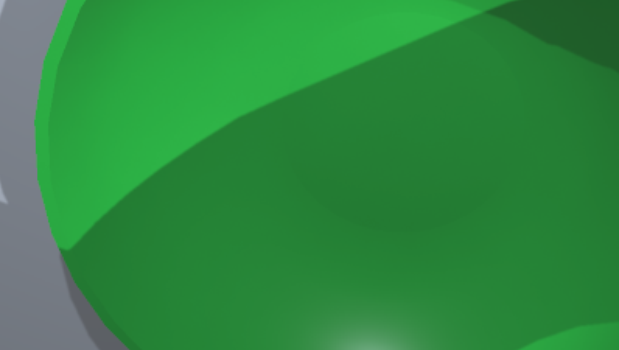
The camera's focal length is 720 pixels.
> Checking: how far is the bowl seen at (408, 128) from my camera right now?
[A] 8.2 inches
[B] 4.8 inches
A
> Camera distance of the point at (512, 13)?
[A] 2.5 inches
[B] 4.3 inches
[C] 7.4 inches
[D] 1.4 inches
C
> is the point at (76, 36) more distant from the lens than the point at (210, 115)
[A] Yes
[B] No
B
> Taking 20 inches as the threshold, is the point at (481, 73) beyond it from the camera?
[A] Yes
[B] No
B
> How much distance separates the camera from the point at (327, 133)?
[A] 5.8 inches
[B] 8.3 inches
B
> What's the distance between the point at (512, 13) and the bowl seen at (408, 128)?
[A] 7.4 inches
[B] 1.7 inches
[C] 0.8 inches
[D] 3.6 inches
B
